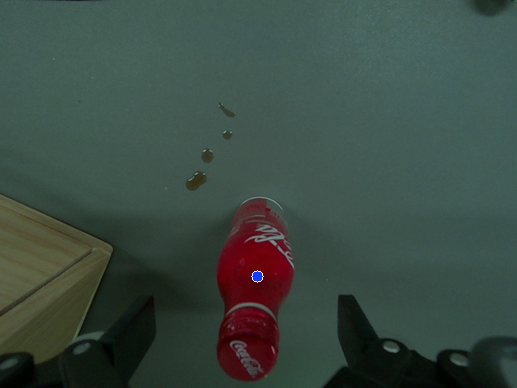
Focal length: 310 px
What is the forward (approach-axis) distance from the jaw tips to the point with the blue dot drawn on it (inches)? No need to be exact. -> 1 in
